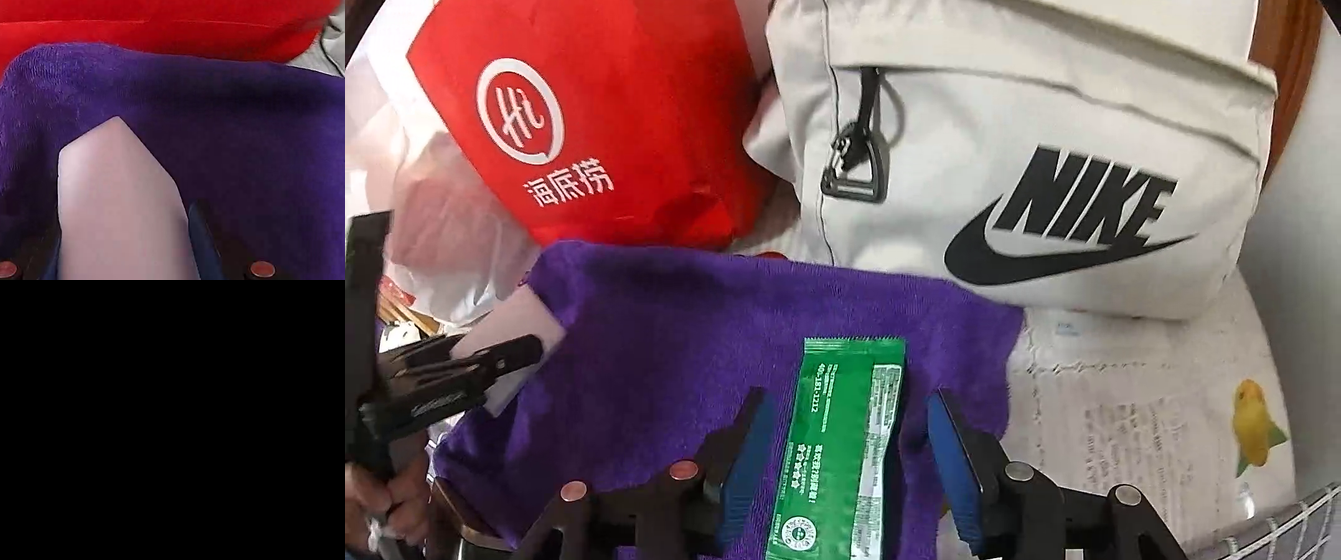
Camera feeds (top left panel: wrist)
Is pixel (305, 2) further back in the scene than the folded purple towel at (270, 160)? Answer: no
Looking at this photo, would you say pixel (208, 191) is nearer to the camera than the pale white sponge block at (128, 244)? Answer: no
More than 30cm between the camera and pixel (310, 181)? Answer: no
